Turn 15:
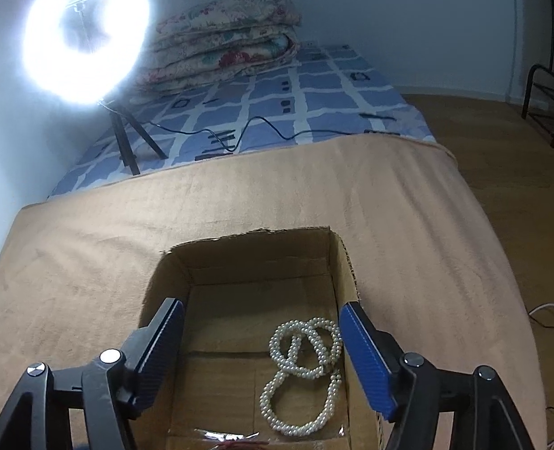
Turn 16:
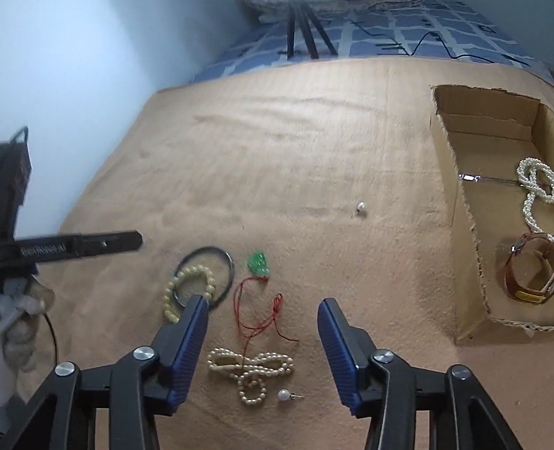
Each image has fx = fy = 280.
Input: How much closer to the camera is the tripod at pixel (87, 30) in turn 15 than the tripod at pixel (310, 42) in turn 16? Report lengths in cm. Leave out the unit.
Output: 15.3
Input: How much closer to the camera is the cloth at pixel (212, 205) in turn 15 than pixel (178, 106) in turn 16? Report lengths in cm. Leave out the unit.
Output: 15.8
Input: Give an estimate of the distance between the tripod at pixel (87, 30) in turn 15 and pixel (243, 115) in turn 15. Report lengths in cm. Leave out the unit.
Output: 42.6
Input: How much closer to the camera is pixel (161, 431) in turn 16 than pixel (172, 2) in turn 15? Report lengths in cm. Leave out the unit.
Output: 73.1
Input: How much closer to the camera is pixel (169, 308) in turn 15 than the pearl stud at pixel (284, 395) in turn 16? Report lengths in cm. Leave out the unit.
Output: 7.2
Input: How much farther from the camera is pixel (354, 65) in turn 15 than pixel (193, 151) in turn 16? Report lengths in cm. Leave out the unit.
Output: 43.9
